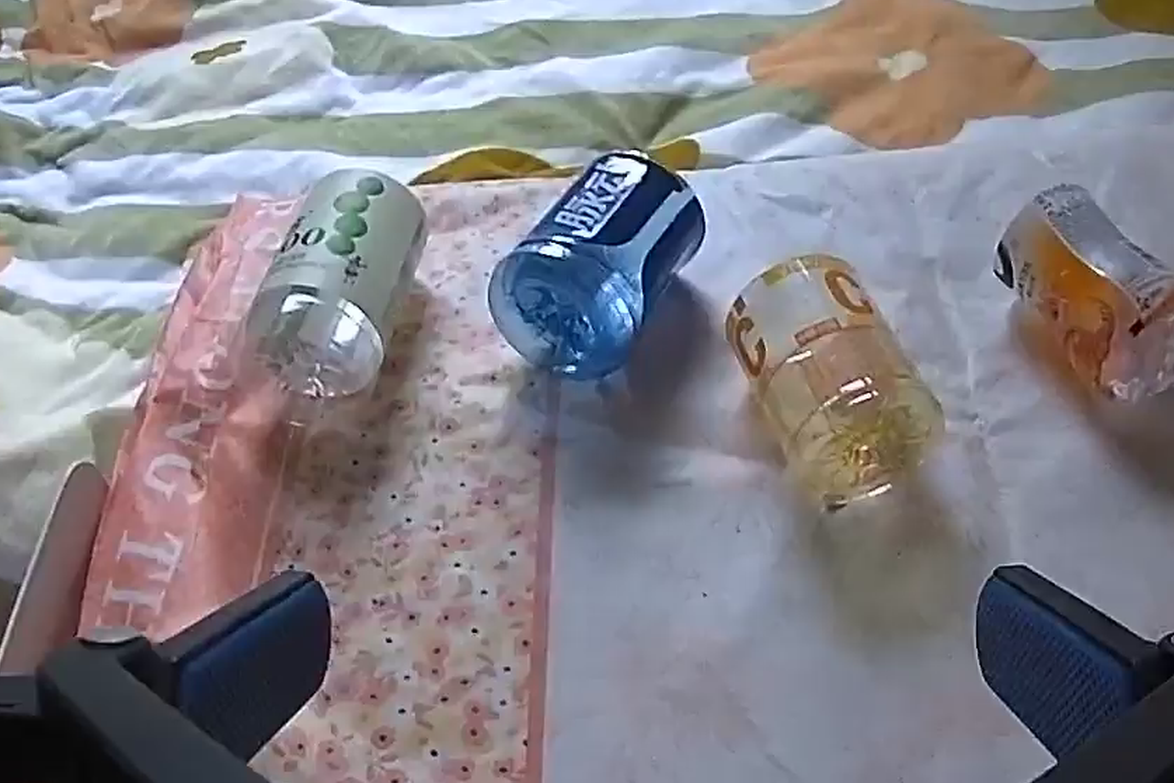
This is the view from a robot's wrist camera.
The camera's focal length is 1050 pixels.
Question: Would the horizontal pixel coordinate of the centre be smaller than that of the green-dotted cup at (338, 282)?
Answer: no

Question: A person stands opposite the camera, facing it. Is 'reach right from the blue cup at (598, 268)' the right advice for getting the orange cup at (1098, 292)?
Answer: no

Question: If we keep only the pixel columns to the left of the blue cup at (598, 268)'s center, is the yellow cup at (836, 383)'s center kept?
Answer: no

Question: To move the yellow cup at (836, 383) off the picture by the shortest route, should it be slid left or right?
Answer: right

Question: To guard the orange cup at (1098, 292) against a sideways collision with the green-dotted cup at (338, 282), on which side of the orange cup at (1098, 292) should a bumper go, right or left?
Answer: left

